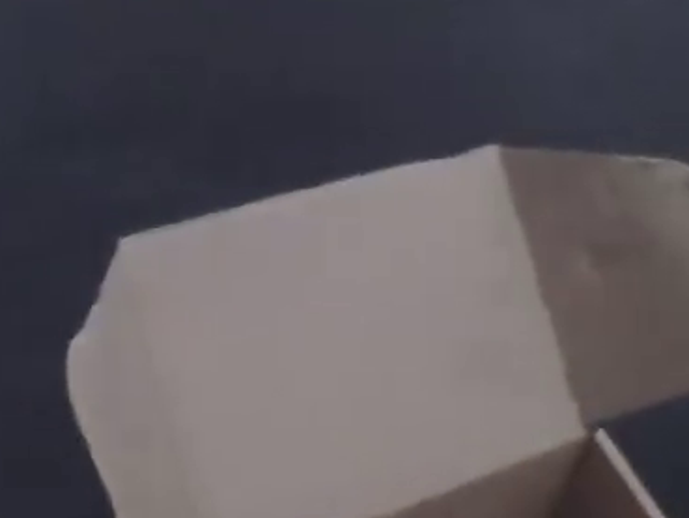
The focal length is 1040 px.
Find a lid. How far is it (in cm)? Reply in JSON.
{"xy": [307, 363], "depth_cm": 37.8}
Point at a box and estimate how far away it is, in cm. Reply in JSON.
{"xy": [340, 388], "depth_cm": 38.1}
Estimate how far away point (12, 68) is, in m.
0.71
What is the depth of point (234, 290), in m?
0.37
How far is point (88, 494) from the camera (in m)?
0.48
